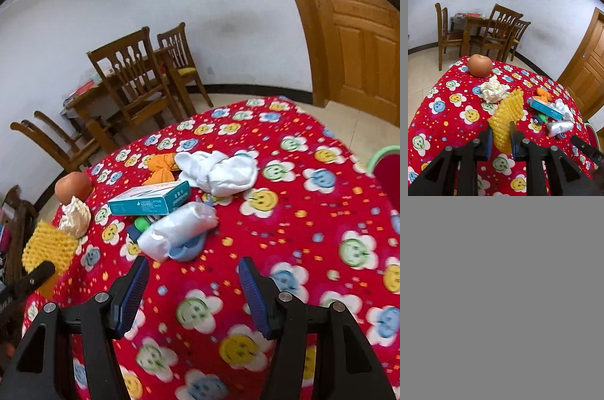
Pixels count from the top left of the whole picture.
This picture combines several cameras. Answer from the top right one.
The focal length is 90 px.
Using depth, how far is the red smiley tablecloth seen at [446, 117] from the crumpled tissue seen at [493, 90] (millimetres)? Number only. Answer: 108
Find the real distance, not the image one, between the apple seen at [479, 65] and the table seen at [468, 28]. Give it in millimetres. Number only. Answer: 898
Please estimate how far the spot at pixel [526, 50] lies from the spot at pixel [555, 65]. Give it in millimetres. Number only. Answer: 756
